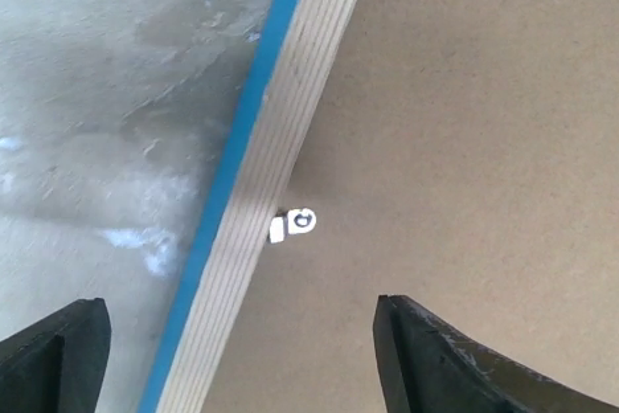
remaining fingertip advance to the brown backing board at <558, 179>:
0.065 m
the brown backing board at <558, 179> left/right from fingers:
0.111 m right
